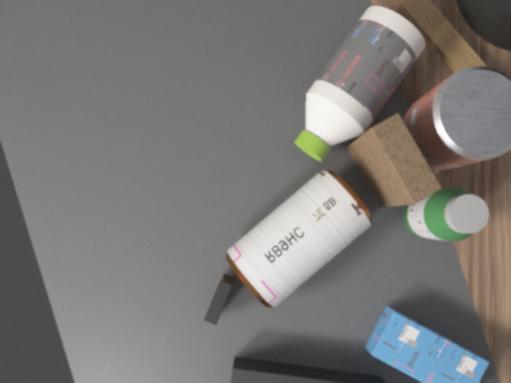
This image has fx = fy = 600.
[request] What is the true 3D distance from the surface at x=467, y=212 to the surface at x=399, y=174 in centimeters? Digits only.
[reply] 6
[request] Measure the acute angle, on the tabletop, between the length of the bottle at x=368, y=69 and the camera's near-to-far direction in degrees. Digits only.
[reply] 38
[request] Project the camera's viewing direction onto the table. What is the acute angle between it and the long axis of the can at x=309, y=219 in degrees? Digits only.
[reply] 52
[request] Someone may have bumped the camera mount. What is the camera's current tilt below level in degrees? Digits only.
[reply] 87
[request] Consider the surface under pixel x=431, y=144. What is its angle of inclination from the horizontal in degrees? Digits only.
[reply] 90
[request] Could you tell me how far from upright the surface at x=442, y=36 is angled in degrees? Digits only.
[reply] 90
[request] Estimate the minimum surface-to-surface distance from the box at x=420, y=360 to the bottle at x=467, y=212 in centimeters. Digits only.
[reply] 7
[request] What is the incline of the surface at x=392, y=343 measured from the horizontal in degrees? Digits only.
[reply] 0
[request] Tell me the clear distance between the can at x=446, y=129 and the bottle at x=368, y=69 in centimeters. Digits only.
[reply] 2
